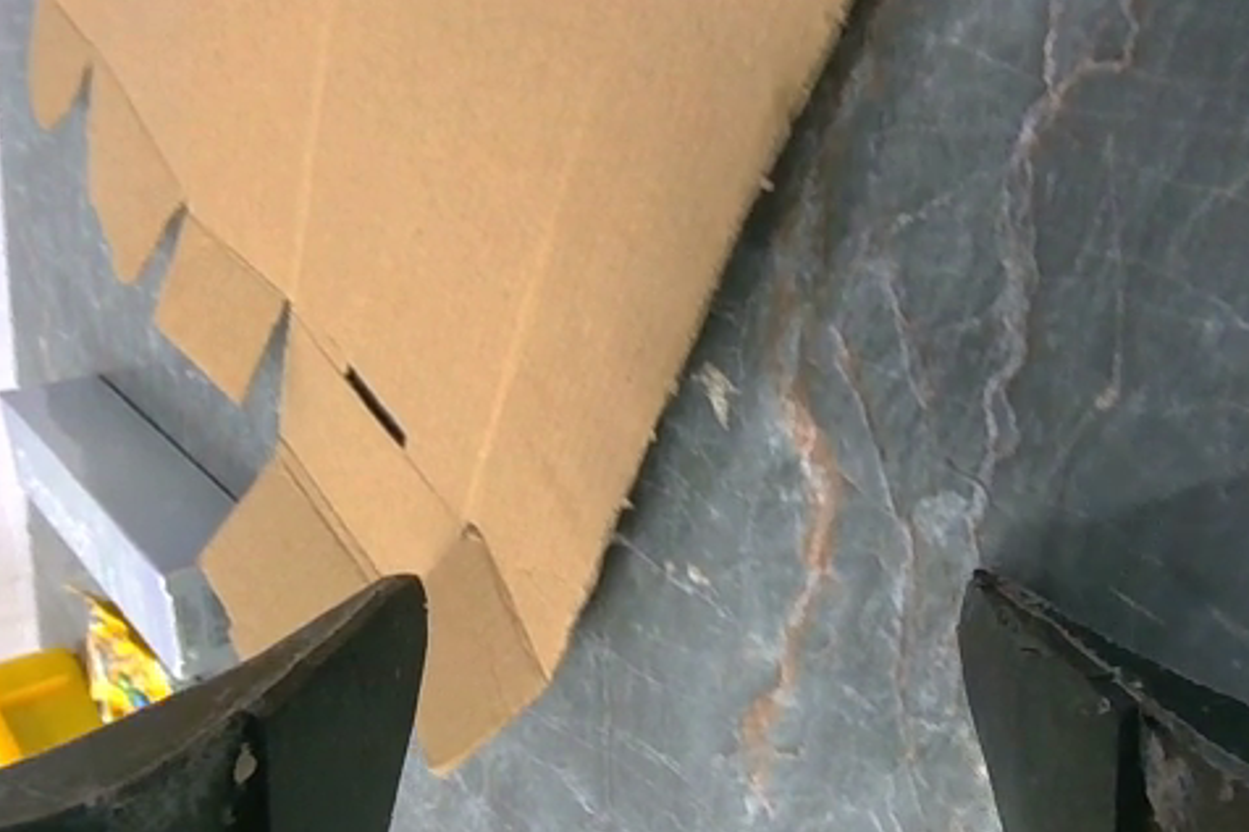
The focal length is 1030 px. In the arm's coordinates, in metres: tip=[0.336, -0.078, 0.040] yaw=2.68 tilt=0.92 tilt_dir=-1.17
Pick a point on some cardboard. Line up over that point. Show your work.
Cardboard: pixel (452, 101)
Spot straight below the gripper: (828, 539)
Error right in the picture ≈ -0.096 m
Error up in the picture ≈ 0.070 m
Picture right, in the arm's axes = (cos(yaw), sin(yaw)) = (cos(2.68), sin(2.68)) = (-0.895, 0.445)
Picture up, in the arm's axes = (-sin(yaw), cos(yaw)) = (-0.445, -0.895)
Move = error right × picture right + error up × picture up = -0.096 × (-0.895, 0.445) + 0.070 × (-0.445, -0.895) = (0.055, -0.105) m
New position = tip + move = (0.336, -0.078) + (0.055, -0.105) = (0.391, -0.183) m
Distance to move = √(0.055² + (-0.105)²) = 0.119 m
Lined up before moving (within 0.02 m)? 0.119 ≥ 0.02, so no
